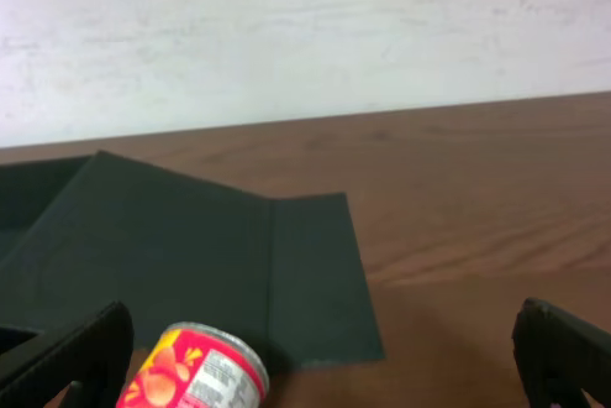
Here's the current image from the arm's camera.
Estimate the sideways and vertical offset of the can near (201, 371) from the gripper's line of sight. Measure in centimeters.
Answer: left: 5.6, down: 9.1
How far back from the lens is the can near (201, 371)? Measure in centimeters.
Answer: 19.2
